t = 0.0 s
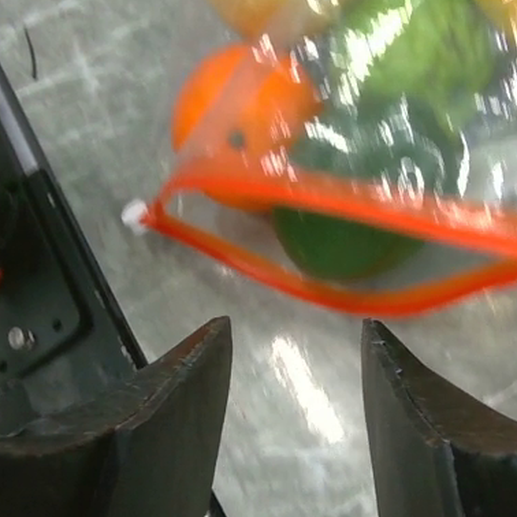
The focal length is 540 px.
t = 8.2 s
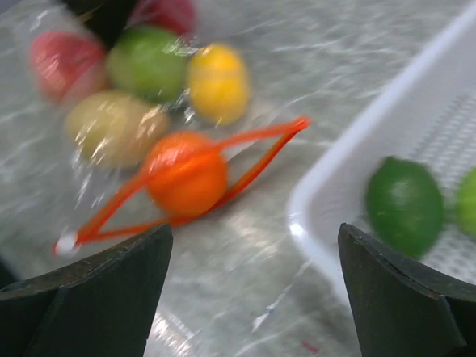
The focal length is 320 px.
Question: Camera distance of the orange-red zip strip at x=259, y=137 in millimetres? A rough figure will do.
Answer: 337 mm

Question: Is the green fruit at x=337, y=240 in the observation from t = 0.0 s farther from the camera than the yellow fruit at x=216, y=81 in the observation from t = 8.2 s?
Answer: No

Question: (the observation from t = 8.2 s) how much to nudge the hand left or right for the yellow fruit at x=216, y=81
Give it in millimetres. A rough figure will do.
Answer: 44 mm left

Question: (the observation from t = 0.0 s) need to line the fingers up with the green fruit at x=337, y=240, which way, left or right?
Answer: Right

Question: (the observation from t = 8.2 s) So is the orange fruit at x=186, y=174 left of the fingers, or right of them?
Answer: Left

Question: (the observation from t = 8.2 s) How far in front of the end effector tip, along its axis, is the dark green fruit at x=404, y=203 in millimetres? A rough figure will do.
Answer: 80 mm

